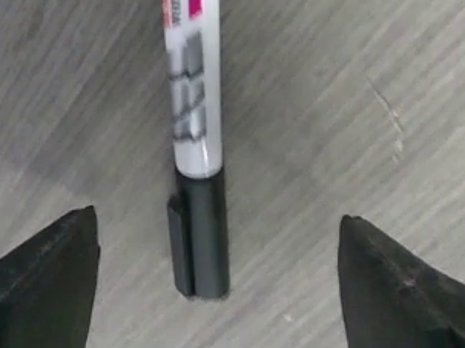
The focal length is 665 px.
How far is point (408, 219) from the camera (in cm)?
16.4
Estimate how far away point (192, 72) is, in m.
0.133
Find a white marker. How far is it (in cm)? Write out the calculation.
Location: (187, 5)
Endpoints: (165, 37), (220, 36)
Span in the image = √((220 - 165)² + (37 - 36)²) = 55 px
Real span ≈ 1.1 cm
Distance = focal length × real span / span in the image = 665 × 1.1 / 55 = 13.3 cm
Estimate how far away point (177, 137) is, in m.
0.142
